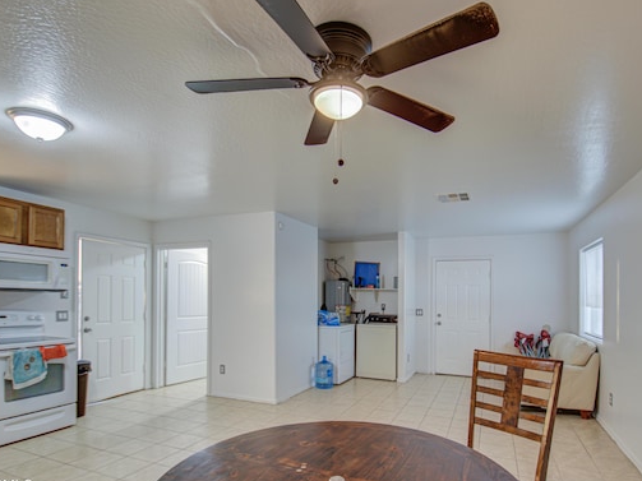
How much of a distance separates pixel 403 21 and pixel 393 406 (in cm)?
435

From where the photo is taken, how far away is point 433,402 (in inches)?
195

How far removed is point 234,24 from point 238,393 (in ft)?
14.9

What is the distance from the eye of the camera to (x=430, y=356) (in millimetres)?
6718

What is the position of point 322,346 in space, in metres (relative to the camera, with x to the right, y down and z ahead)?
(0.03, 1.52, 6.02)

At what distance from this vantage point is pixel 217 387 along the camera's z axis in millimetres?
5290

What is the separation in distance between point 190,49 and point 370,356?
5.55 meters

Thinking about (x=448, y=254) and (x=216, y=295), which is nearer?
(x=216, y=295)

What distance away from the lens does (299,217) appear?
540cm

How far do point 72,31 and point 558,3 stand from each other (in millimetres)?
1679

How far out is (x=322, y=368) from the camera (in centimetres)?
571

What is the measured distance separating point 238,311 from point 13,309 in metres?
2.17

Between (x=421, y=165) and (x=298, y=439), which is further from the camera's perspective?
(x=421, y=165)

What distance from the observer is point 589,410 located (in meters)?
4.15

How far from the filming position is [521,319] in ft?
20.2

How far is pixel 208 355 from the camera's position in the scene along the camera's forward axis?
5.38 meters

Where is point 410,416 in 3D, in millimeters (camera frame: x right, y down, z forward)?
(961, 1878, 4400)

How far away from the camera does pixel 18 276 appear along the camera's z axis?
4.04 m

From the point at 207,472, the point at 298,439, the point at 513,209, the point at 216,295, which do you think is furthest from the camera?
the point at 216,295

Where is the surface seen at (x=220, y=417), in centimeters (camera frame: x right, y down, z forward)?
(-103, 183, 441)

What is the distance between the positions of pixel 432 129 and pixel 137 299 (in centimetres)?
502

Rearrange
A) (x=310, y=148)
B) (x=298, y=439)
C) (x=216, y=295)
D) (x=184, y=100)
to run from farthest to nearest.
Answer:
1. (x=216, y=295)
2. (x=310, y=148)
3. (x=184, y=100)
4. (x=298, y=439)

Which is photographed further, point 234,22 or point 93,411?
point 93,411
